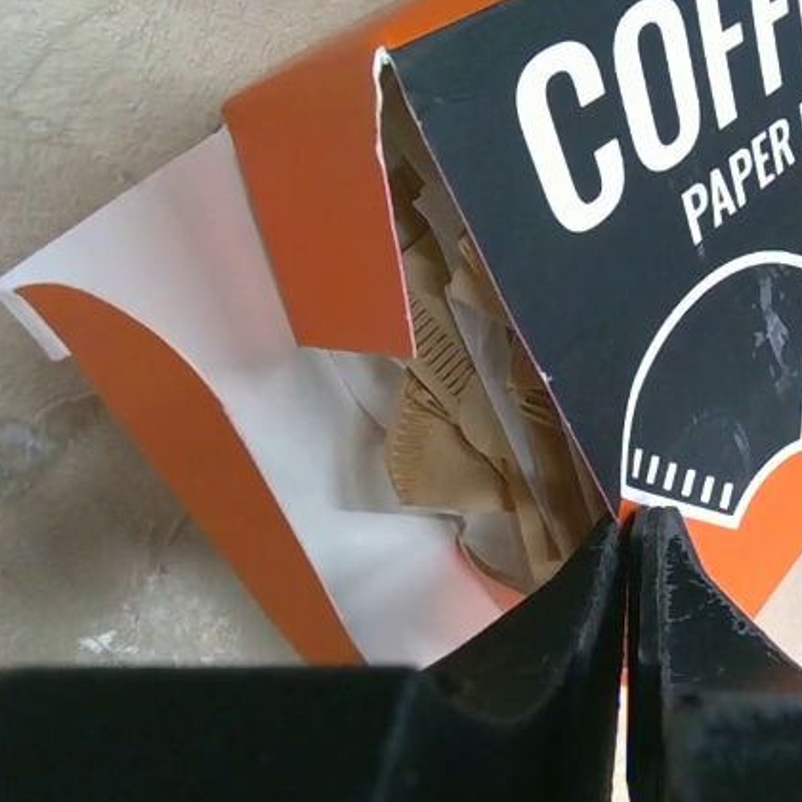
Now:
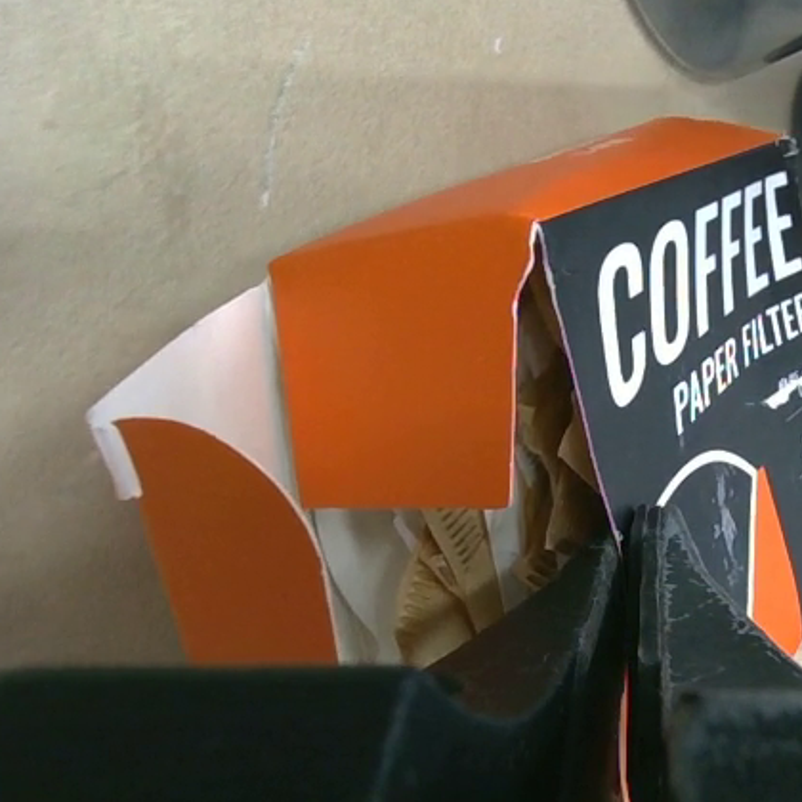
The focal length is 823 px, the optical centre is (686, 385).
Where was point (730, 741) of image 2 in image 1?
on the gripper
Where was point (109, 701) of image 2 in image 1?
on the gripper
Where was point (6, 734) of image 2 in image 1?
on the gripper
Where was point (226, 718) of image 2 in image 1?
on the gripper
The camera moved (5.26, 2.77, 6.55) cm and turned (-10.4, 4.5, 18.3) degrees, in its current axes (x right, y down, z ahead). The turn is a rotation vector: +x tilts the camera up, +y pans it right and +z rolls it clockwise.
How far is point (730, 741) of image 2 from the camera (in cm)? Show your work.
Match in image 1: it moves with the camera, so can't triangulate
Estimated depth ≈ 3.3 cm
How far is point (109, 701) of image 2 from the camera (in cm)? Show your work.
Match in image 1: it moves with the camera, so can't triangulate
Estimated depth ≈ 3.3 cm
